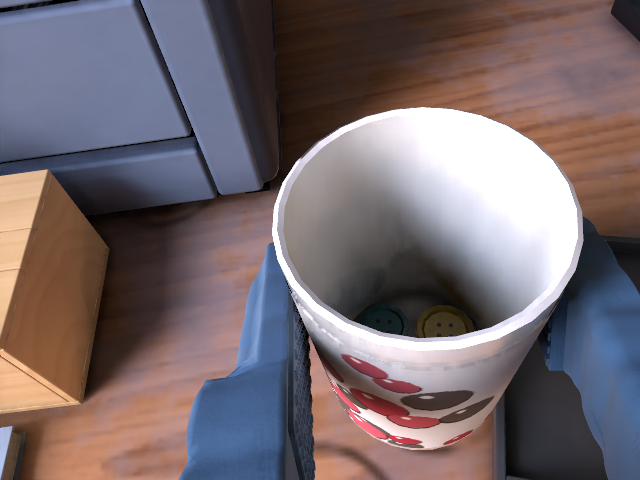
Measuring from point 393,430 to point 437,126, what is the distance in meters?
0.10

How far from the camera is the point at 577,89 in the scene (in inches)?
15.45

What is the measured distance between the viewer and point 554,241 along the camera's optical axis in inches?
5.81

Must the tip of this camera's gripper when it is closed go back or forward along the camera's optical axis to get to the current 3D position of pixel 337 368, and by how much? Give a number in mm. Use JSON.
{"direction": "back", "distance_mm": 45}

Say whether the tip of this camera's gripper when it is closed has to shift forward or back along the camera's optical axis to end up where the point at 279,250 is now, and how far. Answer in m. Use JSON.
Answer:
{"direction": "back", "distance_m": 0.063}

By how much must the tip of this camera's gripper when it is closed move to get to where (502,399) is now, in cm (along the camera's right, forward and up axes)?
(9.4, 5.4, -6.1)

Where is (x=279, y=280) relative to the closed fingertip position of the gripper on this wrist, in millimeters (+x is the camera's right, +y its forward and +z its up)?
(-6, -34, 2)

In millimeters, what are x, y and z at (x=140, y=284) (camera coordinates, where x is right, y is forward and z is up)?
(-112, 337, -28)

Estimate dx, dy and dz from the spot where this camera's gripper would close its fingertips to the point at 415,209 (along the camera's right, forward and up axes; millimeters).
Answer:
(42, -5, 26)

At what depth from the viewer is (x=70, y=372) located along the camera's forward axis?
0.29 metres

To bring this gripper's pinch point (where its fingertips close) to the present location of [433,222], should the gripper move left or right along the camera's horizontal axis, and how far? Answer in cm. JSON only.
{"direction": "right", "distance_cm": 4.9}

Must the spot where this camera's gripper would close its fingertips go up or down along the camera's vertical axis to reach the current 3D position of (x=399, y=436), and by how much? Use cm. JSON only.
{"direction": "down", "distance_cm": 5.5}

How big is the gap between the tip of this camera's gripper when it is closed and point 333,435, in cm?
10.8

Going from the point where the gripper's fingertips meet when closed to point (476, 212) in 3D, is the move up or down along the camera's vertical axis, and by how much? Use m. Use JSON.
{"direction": "up", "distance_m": 0.025}

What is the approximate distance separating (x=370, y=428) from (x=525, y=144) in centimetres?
11.5

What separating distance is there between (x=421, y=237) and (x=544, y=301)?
0.296ft

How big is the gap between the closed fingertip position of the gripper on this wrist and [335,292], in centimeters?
1.6

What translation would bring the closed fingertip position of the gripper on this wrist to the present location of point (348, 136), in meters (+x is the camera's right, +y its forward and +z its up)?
(0.015, -0.038, 0.047)

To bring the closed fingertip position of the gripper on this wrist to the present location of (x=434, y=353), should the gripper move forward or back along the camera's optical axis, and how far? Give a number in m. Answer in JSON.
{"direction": "back", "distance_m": 0.081}

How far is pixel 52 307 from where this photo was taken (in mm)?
278
